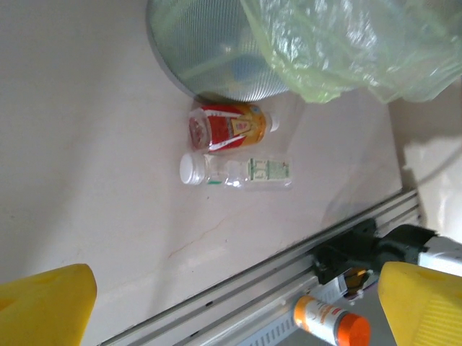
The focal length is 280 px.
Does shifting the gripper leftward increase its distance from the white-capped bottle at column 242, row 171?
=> Yes.
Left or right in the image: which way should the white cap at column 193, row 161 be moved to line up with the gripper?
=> right
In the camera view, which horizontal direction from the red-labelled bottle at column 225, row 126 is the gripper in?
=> right
